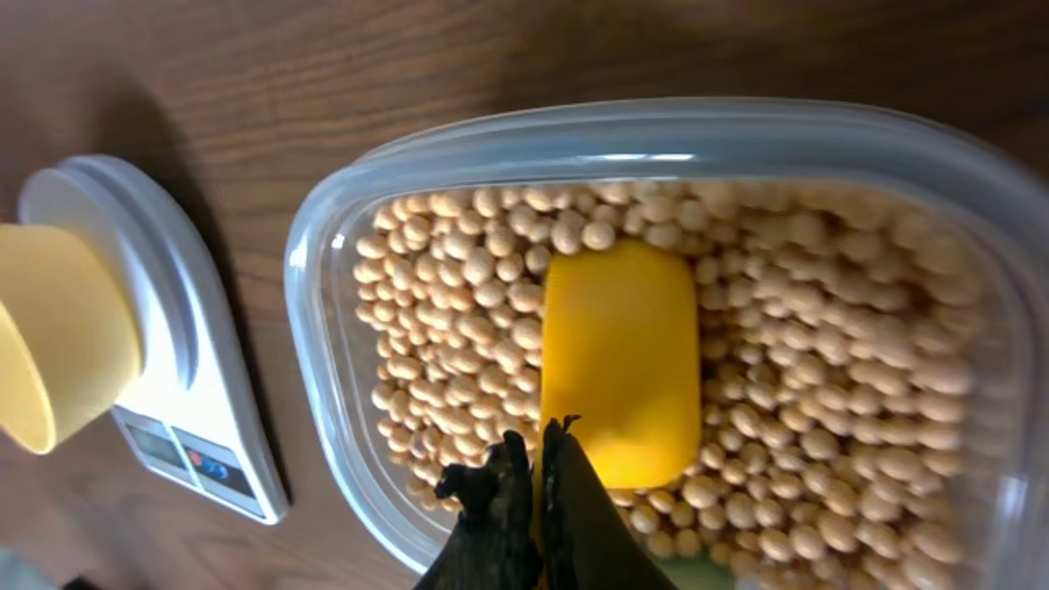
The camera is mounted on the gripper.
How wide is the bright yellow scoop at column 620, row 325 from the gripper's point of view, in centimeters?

about 3.4 cm

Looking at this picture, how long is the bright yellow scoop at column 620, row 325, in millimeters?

about 54 mm

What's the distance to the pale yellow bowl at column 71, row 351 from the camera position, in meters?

about 0.239 m

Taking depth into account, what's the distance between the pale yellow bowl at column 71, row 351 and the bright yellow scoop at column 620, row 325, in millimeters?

about 259 mm

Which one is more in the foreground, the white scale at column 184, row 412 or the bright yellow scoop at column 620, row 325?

the bright yellow scoop

